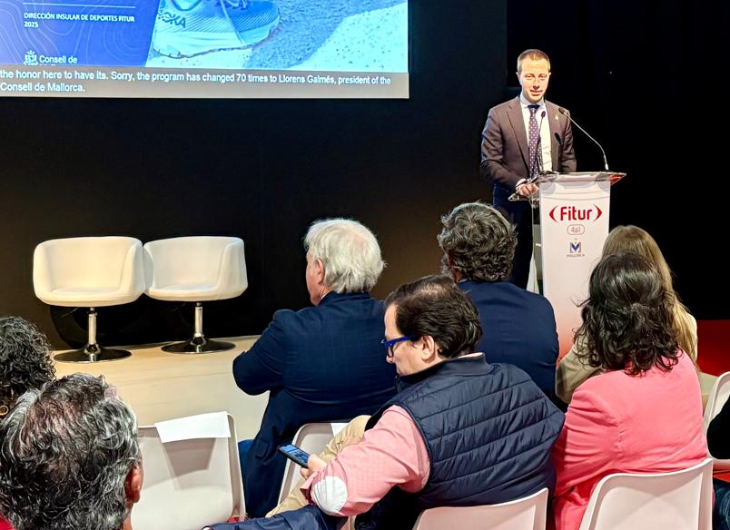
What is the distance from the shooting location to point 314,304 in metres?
4.10

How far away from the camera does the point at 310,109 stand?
26.8ft

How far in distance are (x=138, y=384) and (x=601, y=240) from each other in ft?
8.41

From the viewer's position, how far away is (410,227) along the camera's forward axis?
27.9 ft

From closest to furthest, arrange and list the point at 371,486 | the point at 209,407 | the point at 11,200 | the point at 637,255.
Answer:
1. the point at 371,486
2. the point at 637,255
3. the point at 209,407
4. the point at 11,200

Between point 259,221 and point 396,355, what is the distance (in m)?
5.21

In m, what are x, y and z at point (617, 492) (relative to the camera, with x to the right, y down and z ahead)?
(0.61, 0.55, 3.05)

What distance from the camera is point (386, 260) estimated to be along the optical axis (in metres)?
8.52

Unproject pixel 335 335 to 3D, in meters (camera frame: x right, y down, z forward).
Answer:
(-0.08, 0.21, 3.81)

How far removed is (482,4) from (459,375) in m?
5.88

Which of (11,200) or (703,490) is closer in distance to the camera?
(703,490)

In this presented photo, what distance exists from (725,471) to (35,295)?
459 cm

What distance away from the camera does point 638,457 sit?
10.7 feet

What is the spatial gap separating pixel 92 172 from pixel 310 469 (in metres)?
5.24

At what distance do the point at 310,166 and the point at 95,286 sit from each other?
1.54m

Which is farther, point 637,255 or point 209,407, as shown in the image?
point 209,407

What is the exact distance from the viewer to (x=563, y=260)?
6104 mm

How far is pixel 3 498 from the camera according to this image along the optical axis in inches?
73.8

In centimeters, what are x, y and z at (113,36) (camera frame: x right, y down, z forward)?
(-146, -134, 763)

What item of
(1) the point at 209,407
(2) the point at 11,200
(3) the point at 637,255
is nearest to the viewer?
(3) the point at 637,255

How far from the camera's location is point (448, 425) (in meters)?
2.89

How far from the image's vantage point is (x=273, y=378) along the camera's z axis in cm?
387
